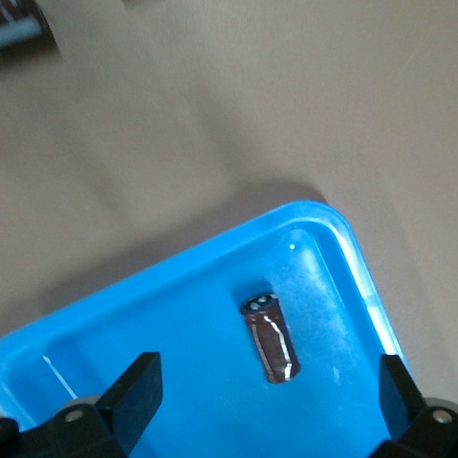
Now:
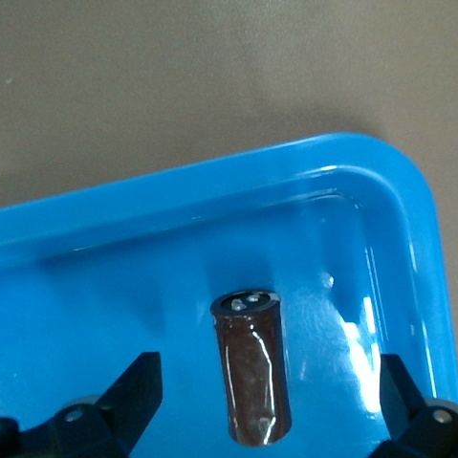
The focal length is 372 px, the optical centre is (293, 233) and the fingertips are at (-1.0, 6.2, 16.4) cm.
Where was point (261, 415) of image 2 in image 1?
[282, 364]
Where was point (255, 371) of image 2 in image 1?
[274, 340]
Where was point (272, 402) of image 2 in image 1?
[287, 355]
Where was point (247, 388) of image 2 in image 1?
[270, 351]
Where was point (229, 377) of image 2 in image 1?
[259, 347]
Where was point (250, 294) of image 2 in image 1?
[259, 298]
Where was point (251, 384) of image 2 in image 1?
[273, 348]
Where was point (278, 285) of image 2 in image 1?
[274, 288]
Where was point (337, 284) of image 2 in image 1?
[309, 280]
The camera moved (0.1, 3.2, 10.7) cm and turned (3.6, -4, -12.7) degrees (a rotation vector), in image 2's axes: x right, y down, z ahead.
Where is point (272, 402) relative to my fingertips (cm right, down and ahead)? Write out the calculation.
Same point in image 1: (287, 355)
Lens distortion: small, but the point shifts too little to triangulate reliably
Depth by eye ≈ 15.4 cm
Right of the camera = (x - centre x) · depth / focal length = (272 - 293) · 15.4 / 372 = -0.9 cm
Down from the camera = (y - centre y) · depth / focal length = (402 - 233) · 15.4 / 372 = 7.0 cm
Offset = (right, down, depth) - fingertips = (-0.9, 7.0, 15.4) - (-1.0, 6.2, 16.4) = (0.1, 0.8, -1.0) cm
Between the fingers? yes
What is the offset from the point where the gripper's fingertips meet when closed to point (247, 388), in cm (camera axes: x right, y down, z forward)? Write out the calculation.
Same point in image 1: (270, 351)
Lens distortion: small
Without the rotation = (270, 351) rotated by (-3.6, 4, 12.7) degrees = (267, 371)
Shift in x = 267 - 247 = 20 px
Pixels from centre = 267 - 293 = -26 px
Depth = (focal length · move right - pixels from centre · move ahead) / shift = (372 · 0.1 - (-26) · 10.7) / 20 = (37.2 - (-278.2)) / 20 = 315.4 / 20 = 15.8 cm
Right of the camera = (x - centre x) · depth / focal length = (247 - 293) · 15.8 / 372 = -2.0 cm
Down from the camera = (y - centre y) · depth / focal length = (388 - 233) · 15.8 / 372 = 6.6 cm
Offset = (right, down, depth) - fingertips = (-2.0, 6.6, 15.8) - (-1.0, 6.2, 16.4) = (-1.0, 0.4, -0.6) cm
Between the fingers? yes
